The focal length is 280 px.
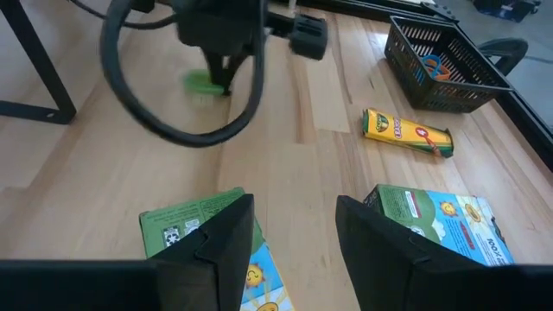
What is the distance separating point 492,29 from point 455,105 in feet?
12.05

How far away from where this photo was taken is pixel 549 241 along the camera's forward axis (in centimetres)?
26.6

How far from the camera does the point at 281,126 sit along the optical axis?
0.30m

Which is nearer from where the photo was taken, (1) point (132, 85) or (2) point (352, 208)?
(2) point (352, 208)

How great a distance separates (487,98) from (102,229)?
431 mm

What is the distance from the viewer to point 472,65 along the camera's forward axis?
1.254ft

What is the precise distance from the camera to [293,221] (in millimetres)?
231

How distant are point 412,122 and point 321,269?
205mm

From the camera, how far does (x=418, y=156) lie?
30.7 cm

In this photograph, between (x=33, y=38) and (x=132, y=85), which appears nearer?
(x=33, y=38)

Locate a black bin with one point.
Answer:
(441, 60)

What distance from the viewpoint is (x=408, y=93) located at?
0.37 meters

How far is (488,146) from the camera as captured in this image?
0.34 meters

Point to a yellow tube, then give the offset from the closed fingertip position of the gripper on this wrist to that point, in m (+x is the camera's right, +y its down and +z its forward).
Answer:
(406,130), offset (0.136, -0.047, 0.199)

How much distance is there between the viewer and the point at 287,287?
7.76 inches

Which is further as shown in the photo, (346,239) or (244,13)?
(244,13)

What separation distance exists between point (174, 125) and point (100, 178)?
0.08 meters

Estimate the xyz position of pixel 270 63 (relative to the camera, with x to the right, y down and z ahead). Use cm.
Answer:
(-0.4, -12.2, 36.6)

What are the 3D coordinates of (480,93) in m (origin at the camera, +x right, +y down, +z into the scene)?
(0.250, -0.076, 0.335)
